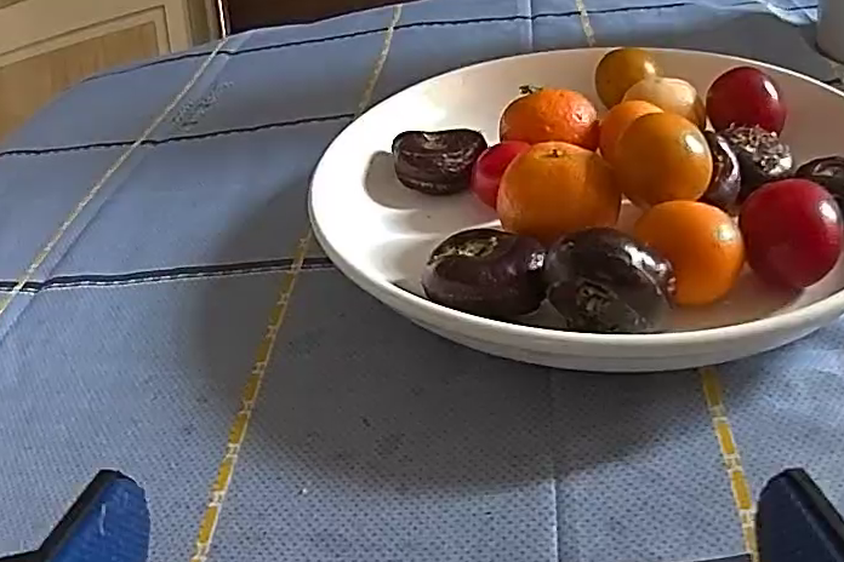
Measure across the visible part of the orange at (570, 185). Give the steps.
Real span ≈ 4.4 cm
Endpoints: (497, 206), (613, 174)
Span in the image = √((613 − 497)² + (206 − 174)²) = 120 px
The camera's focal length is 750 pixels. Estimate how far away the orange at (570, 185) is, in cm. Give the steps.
Depth = focal length × real span / span in the image = 750 × 4.4 / 120 = 27.5 cm
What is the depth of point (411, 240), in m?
0.31
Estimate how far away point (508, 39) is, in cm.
53.8
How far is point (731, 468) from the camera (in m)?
0.20
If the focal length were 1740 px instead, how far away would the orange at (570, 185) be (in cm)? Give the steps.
Depth = focal length × real span / span in the image = 1740 × 4.4 / 120 = 63.8 cm
